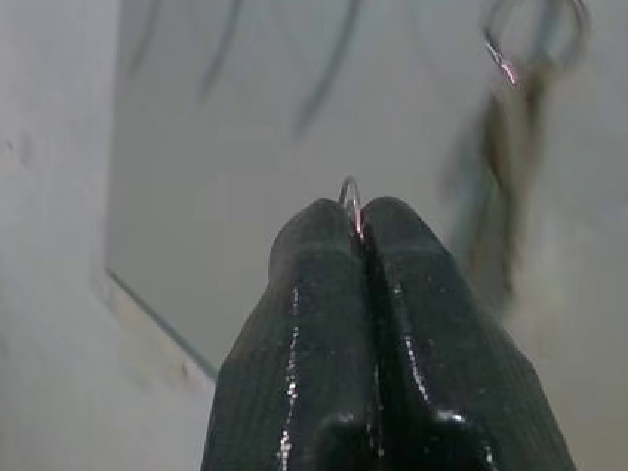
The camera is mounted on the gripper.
How far from the camera would you say pixel 443,345 is?
[A] 13.6 cm
[B] 6.5 cm
[C] 9.4 cm
[D] 4.4 cm
-> [B] 6.5 cm
Depth check: which is nearer the camera, pixel 399,456 or pixel 408,80?
[A] pixel 408,80
[B] pixel 399,456
-> [B] pixel 399,456
Estimate the distance between the camera and pixel 437,19.
[A] 33.1 cm
[B] 22.0 cm
[C] 14.6 cm
-> [C] 14.6 cm
Depth of pixel 218,114 from the viewer?
[A] 14.2 cm
[B] 22.7 cm
[C] 36.4 cm
-> [B] 22.7 cm
which one is more distant pixel 326,119 or pixel 461,150
[A] pixel 326,119
[B] pixel 461,150
-> [A] pixel 326,119
From pixel 326,119, how far is pixel 437,19?
[A] 4.8 cm
[B] 3.0 cm
-> [A] 4.8 cm
